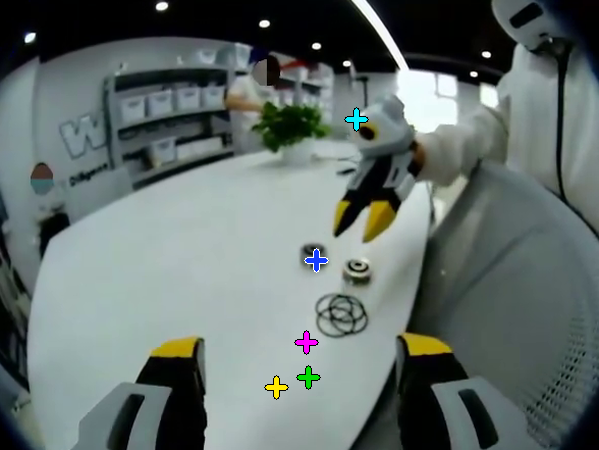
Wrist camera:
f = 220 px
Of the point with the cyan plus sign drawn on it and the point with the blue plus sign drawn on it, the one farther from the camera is the point with the blue plus sign drawn on it.
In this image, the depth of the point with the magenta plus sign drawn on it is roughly 20.1 cm.
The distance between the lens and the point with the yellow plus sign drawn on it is 15.6 cm.
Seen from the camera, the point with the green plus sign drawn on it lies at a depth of 16.5 cm.
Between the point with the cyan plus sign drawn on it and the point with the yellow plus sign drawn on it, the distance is 31.0 cm.
